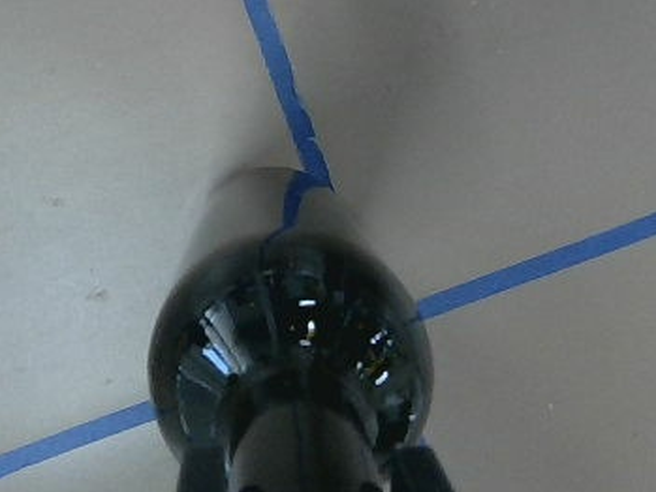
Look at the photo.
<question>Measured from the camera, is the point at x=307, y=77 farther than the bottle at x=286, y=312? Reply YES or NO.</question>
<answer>YES</answer>
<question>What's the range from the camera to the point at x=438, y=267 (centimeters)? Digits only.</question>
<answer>39.4</answer>
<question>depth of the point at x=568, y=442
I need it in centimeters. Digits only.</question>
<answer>42.3</answer>
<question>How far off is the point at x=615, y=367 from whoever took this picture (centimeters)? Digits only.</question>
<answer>41.6</answer>
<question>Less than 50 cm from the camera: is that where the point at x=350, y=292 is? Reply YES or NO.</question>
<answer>YES</answer>
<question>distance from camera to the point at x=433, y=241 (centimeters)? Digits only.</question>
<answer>39.1</answer>
